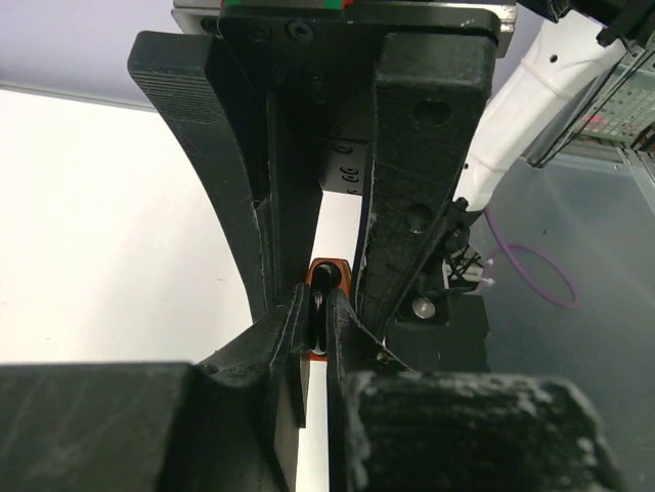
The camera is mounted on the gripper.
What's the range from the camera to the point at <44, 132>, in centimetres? It's about 57.4 centimetres away.
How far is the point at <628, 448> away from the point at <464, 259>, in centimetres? Looks like 29.3 centimetres.
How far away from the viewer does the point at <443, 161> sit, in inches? About 3.3 inches.
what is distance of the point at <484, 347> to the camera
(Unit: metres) The point at <484, 347> sits about 0.505 metres away.
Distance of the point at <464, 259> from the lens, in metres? About 0.574 metres.
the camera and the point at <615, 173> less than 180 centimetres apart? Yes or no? Yes
